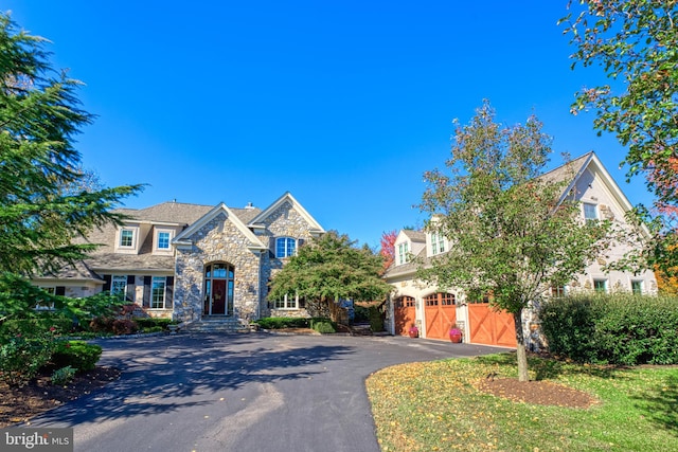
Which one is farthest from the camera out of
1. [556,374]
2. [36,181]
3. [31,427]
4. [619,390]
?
[556,374]

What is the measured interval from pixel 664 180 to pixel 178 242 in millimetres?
21654

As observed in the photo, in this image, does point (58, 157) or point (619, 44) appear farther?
point (58, 157)

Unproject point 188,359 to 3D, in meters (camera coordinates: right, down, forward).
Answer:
(-4.90, 4.33, 11.48)

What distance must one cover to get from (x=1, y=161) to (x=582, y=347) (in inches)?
605

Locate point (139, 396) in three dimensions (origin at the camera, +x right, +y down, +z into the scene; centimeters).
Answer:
(-416, 355, 737)

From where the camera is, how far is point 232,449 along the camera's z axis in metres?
4.95

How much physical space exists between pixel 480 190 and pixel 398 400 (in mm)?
5138

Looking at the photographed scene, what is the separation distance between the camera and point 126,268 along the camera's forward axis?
21.4 m

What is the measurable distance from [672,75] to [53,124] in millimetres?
10844

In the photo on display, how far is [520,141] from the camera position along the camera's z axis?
9.86 m

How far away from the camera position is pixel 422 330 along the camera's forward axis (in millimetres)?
19562

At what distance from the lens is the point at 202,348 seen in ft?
45.3

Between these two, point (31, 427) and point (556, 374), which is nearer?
point (31, 427)

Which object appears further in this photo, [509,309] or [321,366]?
[321,366]

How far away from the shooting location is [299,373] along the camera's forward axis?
31.8 ft

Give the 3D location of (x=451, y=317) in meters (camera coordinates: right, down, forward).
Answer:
(5.60, 4.52, 17.56)

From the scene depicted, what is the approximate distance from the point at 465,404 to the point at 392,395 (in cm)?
149

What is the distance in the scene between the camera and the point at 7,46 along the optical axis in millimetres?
7219

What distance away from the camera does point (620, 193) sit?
16391mm

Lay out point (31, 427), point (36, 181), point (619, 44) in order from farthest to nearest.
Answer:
point (36, 181), point (31, 427), point (619, 44)

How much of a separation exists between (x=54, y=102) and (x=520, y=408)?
38.7ft

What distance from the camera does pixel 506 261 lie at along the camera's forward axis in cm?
800
